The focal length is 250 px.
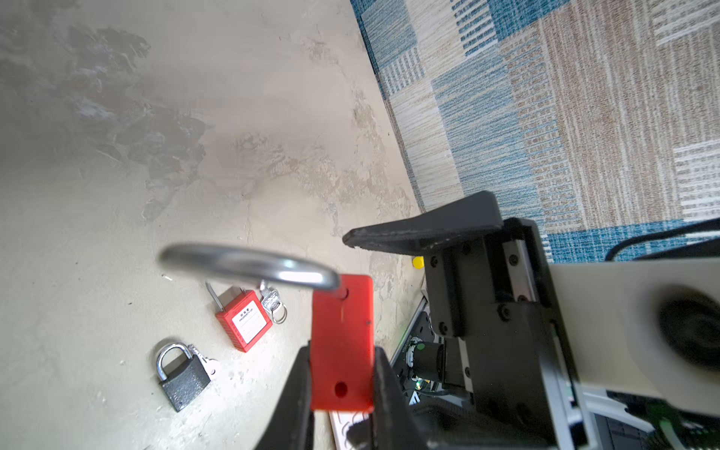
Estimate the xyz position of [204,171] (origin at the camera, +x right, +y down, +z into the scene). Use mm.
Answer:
(-155, -47, 276)

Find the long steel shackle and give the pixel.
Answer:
[249, 263]

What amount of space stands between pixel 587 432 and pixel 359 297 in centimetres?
12.1

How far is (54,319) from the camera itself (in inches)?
7.14

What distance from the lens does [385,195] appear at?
21.64 inches

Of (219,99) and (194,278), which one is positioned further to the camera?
(219,99)

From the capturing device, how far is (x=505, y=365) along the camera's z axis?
12.6 centimetres

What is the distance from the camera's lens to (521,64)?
49.8 cm

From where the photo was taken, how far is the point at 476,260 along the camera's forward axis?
0.151m

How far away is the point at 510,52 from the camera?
0.502 m

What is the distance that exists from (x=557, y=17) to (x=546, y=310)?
569 mm

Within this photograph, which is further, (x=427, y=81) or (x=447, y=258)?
(x=427, y=81)

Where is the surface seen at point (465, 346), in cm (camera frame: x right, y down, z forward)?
(7.2, 7.3, 15.2)

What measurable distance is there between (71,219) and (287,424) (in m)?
0.245

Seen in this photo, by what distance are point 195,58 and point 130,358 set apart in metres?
0.292

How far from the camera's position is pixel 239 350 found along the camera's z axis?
10.49 inches

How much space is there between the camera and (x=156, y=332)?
0.734ft

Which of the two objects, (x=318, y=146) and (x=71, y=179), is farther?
(x=318, y=146)
